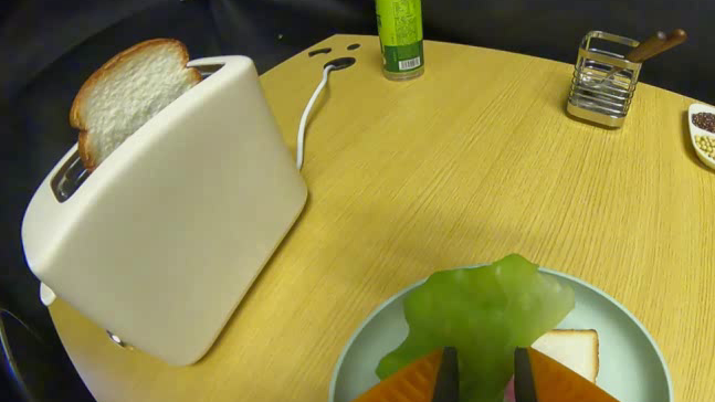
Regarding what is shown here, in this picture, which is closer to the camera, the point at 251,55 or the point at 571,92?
the point at 571,92

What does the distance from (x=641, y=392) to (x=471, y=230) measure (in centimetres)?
19.6

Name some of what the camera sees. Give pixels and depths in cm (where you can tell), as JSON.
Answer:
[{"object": "leafy greens", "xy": [482, 316]}, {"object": "bread", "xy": [570, 349], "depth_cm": 17.2}, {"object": "wire utensil holder", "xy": [602, 81]}, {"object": "plate", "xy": [629, 349], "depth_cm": 16.3}, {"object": "round wooden table", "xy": [487, 162], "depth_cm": 34.5}, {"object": "green-labelled bottle", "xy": [399, 16], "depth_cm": 42.9}]

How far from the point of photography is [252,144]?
0.824ft

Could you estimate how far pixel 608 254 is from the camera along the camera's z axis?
0.23m

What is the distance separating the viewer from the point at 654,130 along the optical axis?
1.077 feet

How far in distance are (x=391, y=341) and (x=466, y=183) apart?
0.19m

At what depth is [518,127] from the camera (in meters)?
0.38

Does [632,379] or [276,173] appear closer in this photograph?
[632,379]

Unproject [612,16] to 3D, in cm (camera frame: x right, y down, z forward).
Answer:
(36.9, -35.9, 40.4)

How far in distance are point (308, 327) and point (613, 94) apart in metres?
0.41

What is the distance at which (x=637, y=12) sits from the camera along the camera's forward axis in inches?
14.64

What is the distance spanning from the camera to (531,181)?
0.31 metres

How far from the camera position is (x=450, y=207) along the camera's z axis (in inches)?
12.30

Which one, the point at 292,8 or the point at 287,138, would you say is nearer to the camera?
the point at 287,138

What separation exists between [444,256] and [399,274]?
39 mm

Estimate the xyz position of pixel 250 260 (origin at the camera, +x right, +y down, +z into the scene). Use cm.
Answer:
(-8.9, 5.1, 28.0)

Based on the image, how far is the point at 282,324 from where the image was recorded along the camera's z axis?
26.6 cm
